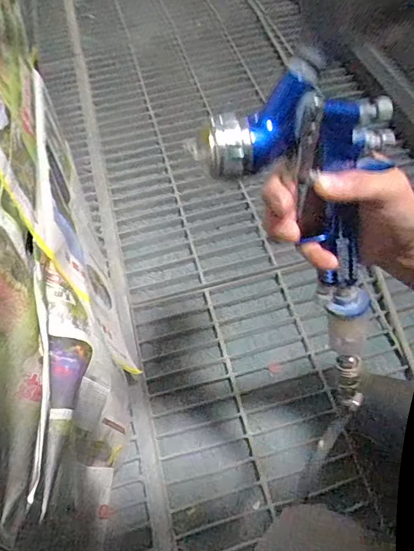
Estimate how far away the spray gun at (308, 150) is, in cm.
33.1
